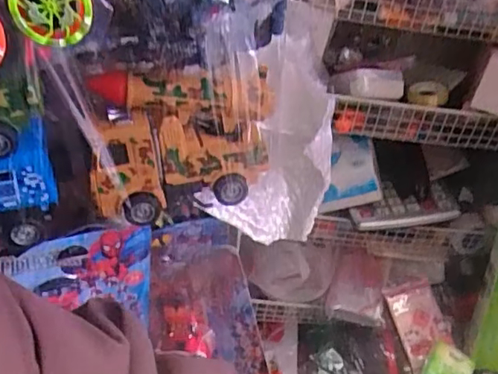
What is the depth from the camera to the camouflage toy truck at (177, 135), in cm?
44.1
